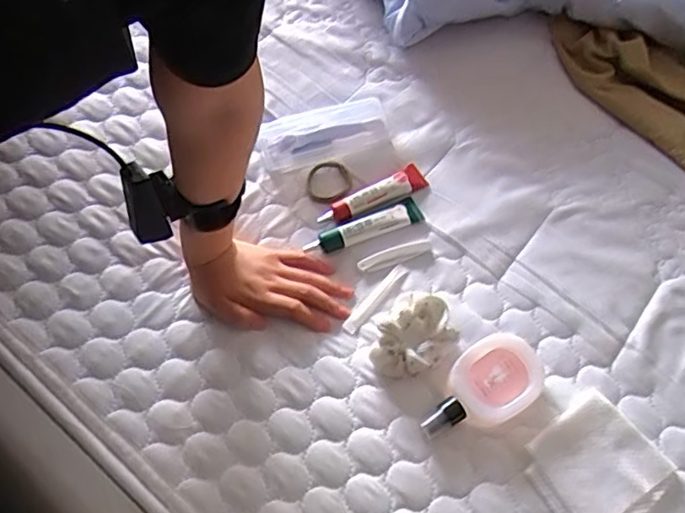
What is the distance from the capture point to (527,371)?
54.6 centimetres

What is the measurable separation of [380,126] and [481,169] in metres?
0.124

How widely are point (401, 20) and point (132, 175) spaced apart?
15.25 inches

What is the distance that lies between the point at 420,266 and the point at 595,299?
0.179m

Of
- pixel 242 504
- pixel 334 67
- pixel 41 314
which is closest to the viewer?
pixel 242 504

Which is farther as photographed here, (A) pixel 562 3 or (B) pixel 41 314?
(A) pixel 562 3

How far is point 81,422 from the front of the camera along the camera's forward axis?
0.514 meters

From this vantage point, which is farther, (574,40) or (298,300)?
(574,40)

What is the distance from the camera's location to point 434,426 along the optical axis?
526 millimetres

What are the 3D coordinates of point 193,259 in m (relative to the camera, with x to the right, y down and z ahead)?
(-0.146, 0.003, 0.582)

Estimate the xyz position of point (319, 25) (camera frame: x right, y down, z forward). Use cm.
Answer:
(-2.9, -28.8, 74.4)

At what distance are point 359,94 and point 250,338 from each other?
32.7cm

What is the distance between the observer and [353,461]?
1.703 ft

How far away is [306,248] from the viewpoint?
616 millimetres

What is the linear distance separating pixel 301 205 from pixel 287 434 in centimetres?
24.1

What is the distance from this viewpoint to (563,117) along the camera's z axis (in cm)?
73.1

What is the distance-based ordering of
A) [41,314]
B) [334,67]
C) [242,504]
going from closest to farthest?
[242,504], [41,314], [334,67]

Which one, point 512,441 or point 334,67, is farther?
point 334,67

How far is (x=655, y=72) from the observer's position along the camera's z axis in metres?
0.714

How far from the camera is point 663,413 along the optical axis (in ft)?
1.831

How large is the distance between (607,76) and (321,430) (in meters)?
0.546

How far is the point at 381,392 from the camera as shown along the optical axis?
0.549 meters

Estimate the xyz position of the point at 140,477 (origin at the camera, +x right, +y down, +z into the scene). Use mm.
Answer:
(-169, 185, 497)
